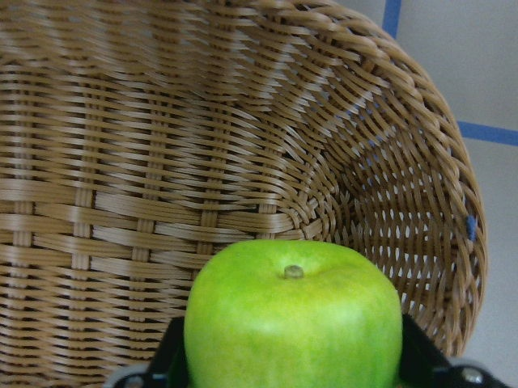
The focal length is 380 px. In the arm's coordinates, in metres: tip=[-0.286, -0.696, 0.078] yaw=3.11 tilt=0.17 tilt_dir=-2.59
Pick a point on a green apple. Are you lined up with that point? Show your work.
Green apple: pixel (285, 314)
Where the gripper would land: (288, 329)
Gap right in the image ≈ -0.010 m
Gap up in the image ≈ 0.021 m
Image right, in the arm's axes = (cos(yaw), sin(yaw)) = (cos(3.11), sin(3.11)) = (-1.000, 0.032)
Image up, in the arm's axes = (-sin(yaw), cos(yaw)) = (-0.032, -1.000)
Move = gap right × image right + gap up × image up = -0.010 × (-1.000, 0.032) + 0.021 × (-0.032, -1.000) = (0.009, -0.021) m
Goal = tip + move = (-0.286, -0.696) + (0.009, -0.021) = (-0.277, -0.717) m
Length of the move = √(0.009² + (-0.021)²) = 0.023 m
Lined up (within 0.02 m)? 0.023 ≥ 0.02, so no
